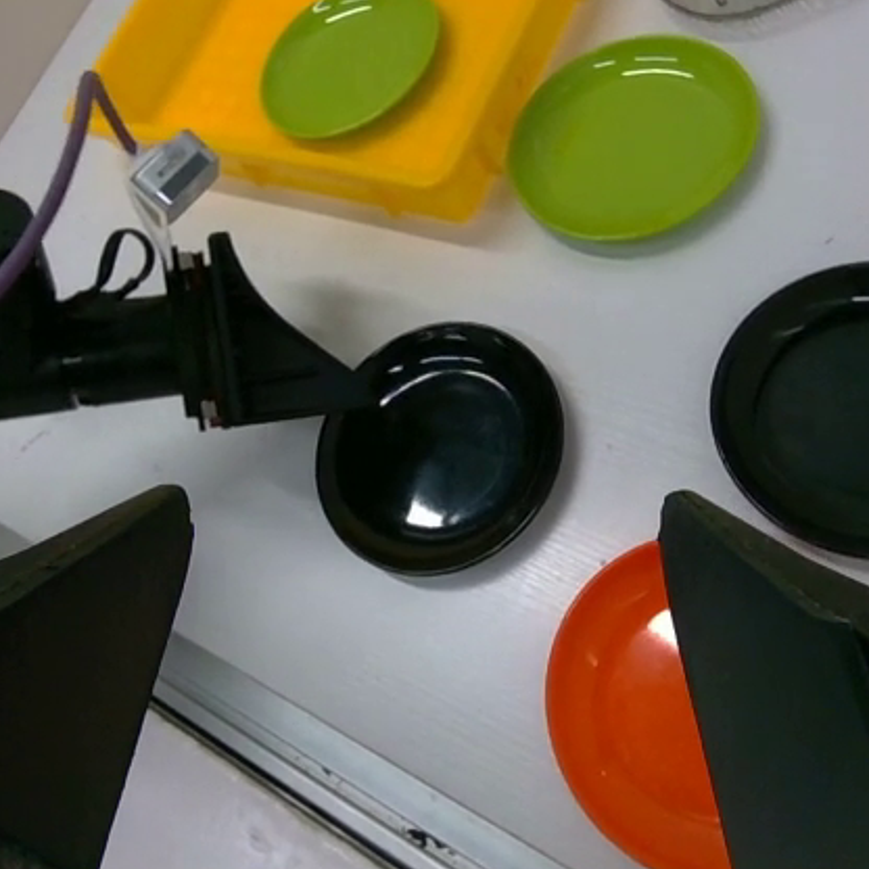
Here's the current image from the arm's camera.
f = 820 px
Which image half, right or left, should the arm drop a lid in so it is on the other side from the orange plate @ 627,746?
Left
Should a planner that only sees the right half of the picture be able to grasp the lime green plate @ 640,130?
Yes
